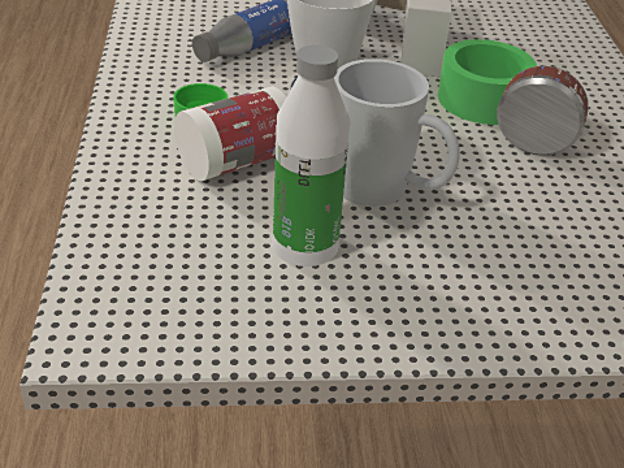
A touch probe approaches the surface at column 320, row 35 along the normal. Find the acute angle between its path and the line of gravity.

approx. 80 degrees

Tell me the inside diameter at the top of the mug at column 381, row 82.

approx. 0.074 m

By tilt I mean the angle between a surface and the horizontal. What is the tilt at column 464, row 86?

approx. 90 degrees

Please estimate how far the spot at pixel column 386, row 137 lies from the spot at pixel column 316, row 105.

approx. 0.117 m

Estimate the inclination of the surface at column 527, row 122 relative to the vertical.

approx. 0 degrees

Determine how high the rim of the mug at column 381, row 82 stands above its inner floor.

approx. 0.103 m

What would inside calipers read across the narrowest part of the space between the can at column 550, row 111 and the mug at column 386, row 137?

approx. 0.112 m

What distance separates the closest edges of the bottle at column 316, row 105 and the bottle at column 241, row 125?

approx. 0.075 m

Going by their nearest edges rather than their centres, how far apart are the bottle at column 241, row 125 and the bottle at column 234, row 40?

approx. 0.132 m

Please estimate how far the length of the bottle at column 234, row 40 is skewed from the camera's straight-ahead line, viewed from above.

approx. 41 degrees

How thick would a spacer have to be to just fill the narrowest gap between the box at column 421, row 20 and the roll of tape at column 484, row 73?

approx. 0.012 m

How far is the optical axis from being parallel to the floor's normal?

approx. 51 degrees

